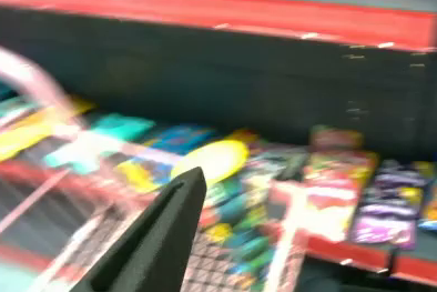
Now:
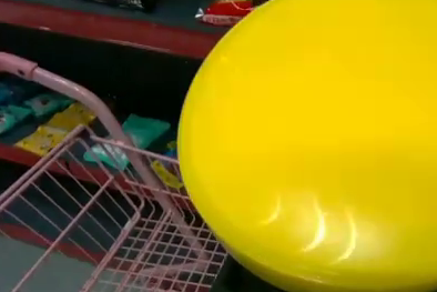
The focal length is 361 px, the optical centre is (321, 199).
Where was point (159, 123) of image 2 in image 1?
[141, 121]
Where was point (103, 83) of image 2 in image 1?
[81, 81]
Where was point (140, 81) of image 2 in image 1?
[118, 77]
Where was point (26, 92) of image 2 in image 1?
[1, 94]
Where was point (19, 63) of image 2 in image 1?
out of view
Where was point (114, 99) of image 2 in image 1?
[94, 98]
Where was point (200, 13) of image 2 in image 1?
out of view
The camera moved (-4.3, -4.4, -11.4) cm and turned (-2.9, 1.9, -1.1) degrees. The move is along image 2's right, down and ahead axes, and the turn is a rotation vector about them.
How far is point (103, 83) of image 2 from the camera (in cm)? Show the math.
Match in image 1: (81, 81)
Lens distortion: small
With the camera's turn undone = (81, 81) rotated by (2.9, -1.9, 1.1) degrees = (61, 52)
Parallax in x = 61 - 103 = -42 px
Pixels from centre = 61 - 321 = -260 px
Depth = (focal length * move right - pixels from centre * move ahead) / parallax = (361 * (-4.3) - (-260) * (-11.4)) / (-42) = (-1552.3 - 2964) / (-42) = -4516.3 / (-42) = 107.5 cm
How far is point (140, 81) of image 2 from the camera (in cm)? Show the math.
Match in image 1: (118, 77)
Lens distortion: small
With the camera's turn undone = (118, 77) rotated by (2.9, -1.9, 1.1) degrees = (100, 49)
Parallax in x = 100 - 140 = -40 px
Pixels from centre = 100 - 321 = -221 px
Depth = (focal length * move right - pixels from centre * move ahead) / parallax = (361 * (-4.3) - (-221) * (-11.4)) / (-40) = (-1552.3 - 2519.4) / (-40) = -4071.7 / (-40) = 101.8 cm
